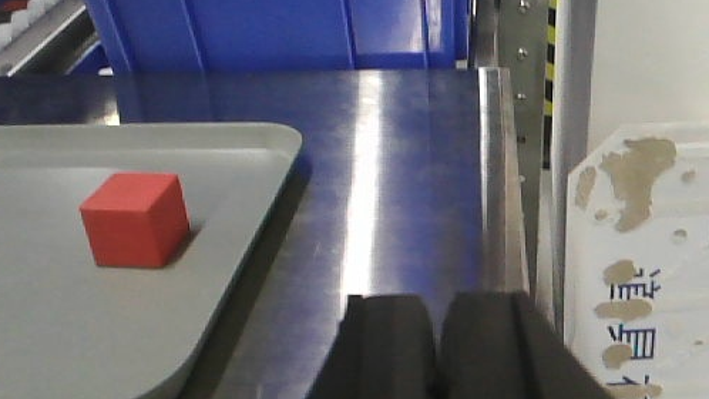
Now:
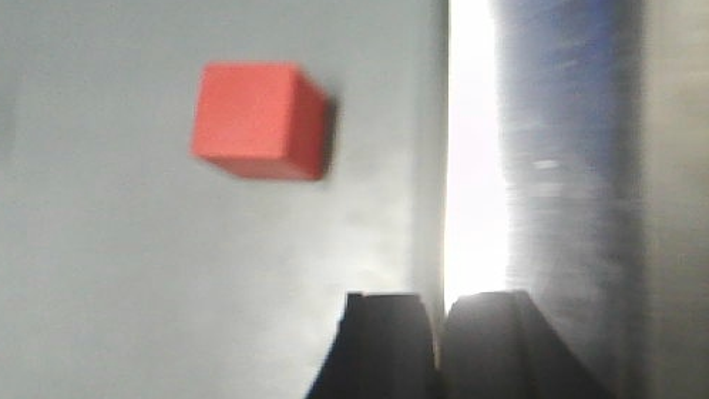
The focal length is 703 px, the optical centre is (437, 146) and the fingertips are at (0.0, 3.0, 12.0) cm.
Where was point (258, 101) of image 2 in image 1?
[141, 189]
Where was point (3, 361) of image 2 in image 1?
out of view
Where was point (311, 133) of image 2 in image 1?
[168, 232]
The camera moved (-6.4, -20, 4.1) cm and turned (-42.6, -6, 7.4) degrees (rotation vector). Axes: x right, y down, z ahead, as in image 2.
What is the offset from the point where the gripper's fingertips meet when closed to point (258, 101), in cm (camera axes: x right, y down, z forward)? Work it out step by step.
Match in image 1: (141, 189)
Lens distortion: small
Without the rotation = (141, 189) rotated by (42.6, 6, -7.4) degrees = (135, -363)
Disparity in y = -363 - 101 = -464 px
Pixels from centre = -363 - 146 = -509 px
Depth = (focal length * move down - pixels from centre * move ahead) / disparity = (703 * (-20) - (-509) * 4.1) / (-464) = (-14060 - (-2086.9)) / (-464) = -11973.1 / (-464) = 25.8 cm
Right of the camera = (x - centre x) * depth / focal length = (258 - 437) * 25.8 / 703 = -6.6 cm
Down from the camera = (y - centre y) * depth / focal length = (101 - 146) * 25.8 / 703 = -1.7 cm
From the fingertips = (right, down, depth) - fingertips = (-6.6, -1.7, 25.8) - (0.0, 3.0, 12.0) = (-6.6, -4.7, 13.8) cm
Between the fingers? no
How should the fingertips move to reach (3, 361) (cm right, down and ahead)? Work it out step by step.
Match in image 1: out of view, so can't triangulate
Depth ≈ 29.2 cm
Right of the camera = (x - centre x) * depth / focal length = (3 - 437) * 29.2 / 703 = -18.0 cm
Down from the camera = (y - centre y) * depth / focal length = (361 - 146) * 29.2 / 703 = 8.9 cm
From the fingertips = (right, down, depth) - fingertips = (-18.0, 8.9, 29.2) - (0.0, 3.0, 12.0) = (-18.0, 5.9, 17.2) cm
Between the fingers? no
